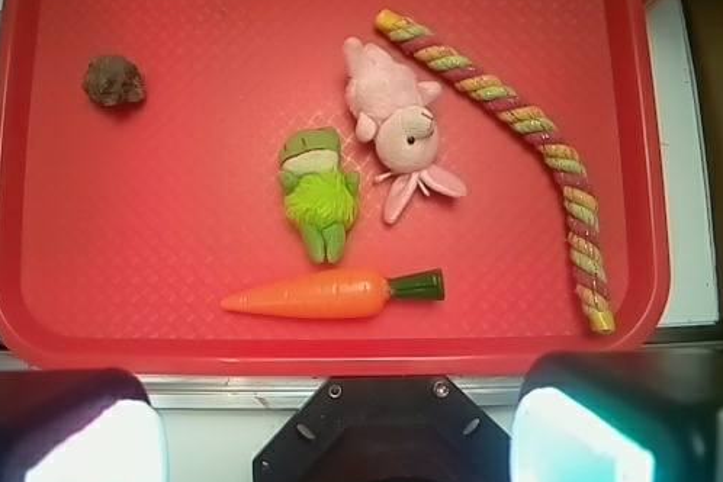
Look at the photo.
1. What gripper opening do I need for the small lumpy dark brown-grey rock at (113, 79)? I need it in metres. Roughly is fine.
~0.03 metres.
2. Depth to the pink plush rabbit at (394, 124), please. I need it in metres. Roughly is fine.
~0.27 metres.
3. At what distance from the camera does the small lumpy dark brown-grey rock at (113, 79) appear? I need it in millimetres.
~279 millimetres.
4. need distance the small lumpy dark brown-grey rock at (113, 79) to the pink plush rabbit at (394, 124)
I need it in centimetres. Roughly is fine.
~17 centimetres.
